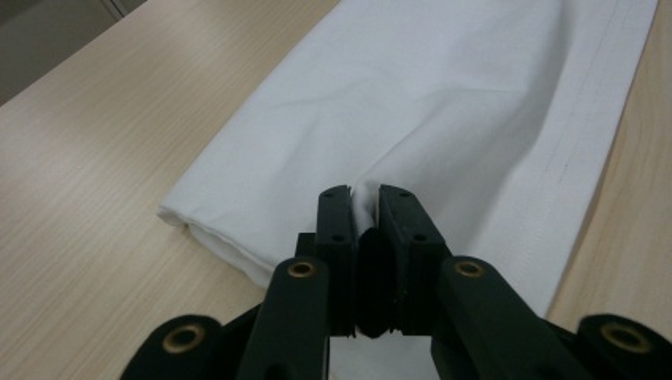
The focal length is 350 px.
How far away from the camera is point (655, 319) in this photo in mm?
114

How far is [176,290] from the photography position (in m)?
0.17

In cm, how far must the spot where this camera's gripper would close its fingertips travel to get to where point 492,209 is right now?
5.7

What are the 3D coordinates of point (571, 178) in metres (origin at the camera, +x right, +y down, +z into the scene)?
(0.102, -0.005, 0.148)

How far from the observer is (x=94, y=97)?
333 millimetres

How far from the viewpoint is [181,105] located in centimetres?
27.8

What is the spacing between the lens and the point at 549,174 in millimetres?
151

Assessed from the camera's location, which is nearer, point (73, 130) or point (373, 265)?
point (373, 265)

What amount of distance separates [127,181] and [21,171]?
5.06 inches

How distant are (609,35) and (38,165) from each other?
41.7 centimetres

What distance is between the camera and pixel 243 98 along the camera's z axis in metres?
0.26

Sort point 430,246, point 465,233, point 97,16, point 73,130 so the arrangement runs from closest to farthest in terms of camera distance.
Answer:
point 430,246
point 465,233
point 73,130
point 97,16

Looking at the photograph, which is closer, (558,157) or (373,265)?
(373,265)

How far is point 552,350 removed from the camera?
0.159 ft

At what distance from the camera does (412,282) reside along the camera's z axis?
0.08 m

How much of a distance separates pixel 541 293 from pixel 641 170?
0.07 metres

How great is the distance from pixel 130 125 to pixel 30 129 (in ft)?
0.45

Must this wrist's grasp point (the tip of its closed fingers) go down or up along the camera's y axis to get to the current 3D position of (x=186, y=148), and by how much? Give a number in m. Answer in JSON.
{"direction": "up", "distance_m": 0.037}

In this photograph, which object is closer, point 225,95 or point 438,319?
point 438,319

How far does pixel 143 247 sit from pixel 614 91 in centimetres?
26.3

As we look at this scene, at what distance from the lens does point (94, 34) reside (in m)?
1.43

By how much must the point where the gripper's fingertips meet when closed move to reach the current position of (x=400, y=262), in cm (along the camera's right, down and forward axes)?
(0.5, 0.9, -3.4)

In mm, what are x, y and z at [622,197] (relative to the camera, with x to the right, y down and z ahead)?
(117, 3, 140)

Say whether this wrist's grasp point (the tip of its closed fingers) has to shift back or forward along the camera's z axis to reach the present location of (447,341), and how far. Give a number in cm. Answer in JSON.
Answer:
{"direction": "back", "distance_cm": 4.5}

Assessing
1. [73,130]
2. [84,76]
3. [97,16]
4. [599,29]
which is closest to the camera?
[599,29]

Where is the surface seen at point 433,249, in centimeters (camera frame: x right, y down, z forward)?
(2.1, 1.3, 7.4)

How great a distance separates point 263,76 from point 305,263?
0.23 m
